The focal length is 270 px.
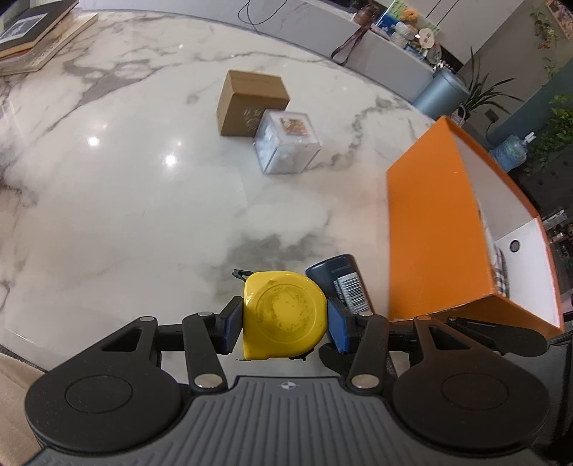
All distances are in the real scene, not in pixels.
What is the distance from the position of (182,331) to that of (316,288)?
80mm

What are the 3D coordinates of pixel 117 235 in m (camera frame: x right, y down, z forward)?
(-0.134, -0.003, 0.180)

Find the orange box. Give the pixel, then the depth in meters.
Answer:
(429,233), 0.227 meters

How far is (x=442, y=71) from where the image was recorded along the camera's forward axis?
124.0 centimetres

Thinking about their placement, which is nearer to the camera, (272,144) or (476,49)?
(272,144)

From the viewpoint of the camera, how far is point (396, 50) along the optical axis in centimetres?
127.3

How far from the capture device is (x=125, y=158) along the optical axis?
208 mm

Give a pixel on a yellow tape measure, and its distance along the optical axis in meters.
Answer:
(286,305), 0.143 meters

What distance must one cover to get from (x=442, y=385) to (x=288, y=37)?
1774mm

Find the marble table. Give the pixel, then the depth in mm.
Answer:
(143,214), 195 mm

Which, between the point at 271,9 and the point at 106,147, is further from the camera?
the point at 271,9

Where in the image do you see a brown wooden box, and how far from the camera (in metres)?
(250,104), 0.229 metres

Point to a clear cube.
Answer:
[286, 143]

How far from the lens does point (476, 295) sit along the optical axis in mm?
156

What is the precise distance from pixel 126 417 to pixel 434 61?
214.5 cm

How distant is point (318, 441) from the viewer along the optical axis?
4.2 centimetres

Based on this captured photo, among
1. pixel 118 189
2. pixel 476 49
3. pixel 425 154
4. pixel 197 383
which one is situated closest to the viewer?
pixel 197 383

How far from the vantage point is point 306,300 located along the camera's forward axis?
0.472ft

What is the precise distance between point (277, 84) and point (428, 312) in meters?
0.259

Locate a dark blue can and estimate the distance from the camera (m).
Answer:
[336,280], 0.178 m

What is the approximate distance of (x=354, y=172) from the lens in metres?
0.316

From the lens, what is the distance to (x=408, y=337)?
0.088 meters

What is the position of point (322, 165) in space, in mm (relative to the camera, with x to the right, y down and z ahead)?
(40, -85, 298)
